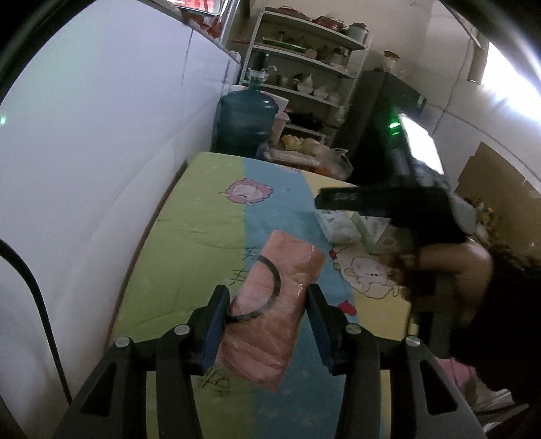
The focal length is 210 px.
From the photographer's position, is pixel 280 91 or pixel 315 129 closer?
pixel 280 91

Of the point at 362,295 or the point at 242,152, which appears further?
the point at 242,152

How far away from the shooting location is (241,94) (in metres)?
0.74

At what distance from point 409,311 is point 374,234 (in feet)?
0.53

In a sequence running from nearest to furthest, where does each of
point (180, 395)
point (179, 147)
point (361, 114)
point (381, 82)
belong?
point (180, 395) → point (179, 147) → point (381, 82) → point (361, 114)

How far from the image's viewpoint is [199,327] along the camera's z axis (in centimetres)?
7.6

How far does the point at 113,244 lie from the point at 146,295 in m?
0.06

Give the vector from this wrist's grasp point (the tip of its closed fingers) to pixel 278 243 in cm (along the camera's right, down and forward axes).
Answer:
(0.6, -3.0, 0.2)

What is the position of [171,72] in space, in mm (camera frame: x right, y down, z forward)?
(-128, -216, 187)

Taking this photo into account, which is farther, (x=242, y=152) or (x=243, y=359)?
(x=242, y=152)

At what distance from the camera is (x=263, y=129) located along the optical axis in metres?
0.85

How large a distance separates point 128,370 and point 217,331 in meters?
0.04

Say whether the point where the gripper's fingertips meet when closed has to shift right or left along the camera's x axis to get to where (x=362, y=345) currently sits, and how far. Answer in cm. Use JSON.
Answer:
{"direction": "right", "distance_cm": 3.4}

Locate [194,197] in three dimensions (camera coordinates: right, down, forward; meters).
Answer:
(-0.111, -0.058, 0.292)

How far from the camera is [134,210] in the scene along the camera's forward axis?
7.77 inches

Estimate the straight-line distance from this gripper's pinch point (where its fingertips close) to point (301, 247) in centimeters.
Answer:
3.5

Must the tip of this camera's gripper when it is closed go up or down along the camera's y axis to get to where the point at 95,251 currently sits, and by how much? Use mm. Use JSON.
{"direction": "up", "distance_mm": 23}

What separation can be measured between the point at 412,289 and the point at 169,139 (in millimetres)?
361

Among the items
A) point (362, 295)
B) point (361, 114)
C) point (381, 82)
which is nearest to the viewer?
point (362, 295)

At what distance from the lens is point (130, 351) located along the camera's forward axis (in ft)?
0.18

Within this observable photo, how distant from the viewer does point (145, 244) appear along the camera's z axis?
0.21 m

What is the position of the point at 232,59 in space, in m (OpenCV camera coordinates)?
(-0.176, -0.853, 0.721)

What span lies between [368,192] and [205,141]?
64.8 centimetres

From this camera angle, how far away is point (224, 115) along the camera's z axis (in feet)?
2.54

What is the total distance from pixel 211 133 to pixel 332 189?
2.436ft

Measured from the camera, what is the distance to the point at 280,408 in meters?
0.13

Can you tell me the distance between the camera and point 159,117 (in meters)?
0.21
